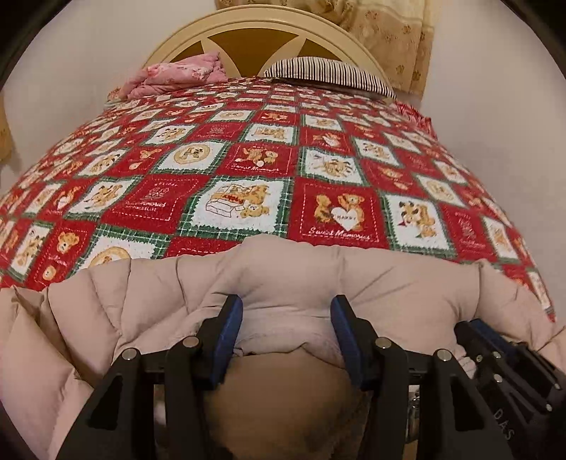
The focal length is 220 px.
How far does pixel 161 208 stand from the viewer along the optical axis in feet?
0.579

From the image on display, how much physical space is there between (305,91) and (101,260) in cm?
90.1

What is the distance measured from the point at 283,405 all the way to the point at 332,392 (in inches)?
0.90

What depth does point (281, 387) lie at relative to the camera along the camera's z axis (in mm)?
79

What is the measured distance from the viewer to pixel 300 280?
0.113 metres

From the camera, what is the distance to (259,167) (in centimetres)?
24.0

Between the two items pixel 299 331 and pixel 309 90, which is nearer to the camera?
pixel 299 331

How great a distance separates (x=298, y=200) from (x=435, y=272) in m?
0.134

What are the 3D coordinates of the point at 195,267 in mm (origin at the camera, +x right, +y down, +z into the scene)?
(-52, 15, 119)

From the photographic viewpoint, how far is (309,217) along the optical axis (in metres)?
0.189

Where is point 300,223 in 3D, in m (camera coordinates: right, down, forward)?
(0.013, -0.016, 0.183)

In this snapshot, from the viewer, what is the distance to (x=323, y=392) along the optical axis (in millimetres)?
79

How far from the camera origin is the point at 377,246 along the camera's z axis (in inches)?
6.94

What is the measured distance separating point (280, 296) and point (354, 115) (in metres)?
0.595

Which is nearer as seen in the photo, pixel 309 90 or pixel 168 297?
pixel 168 297

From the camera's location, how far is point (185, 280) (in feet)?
0.371

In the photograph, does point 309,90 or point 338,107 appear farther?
point 309,90
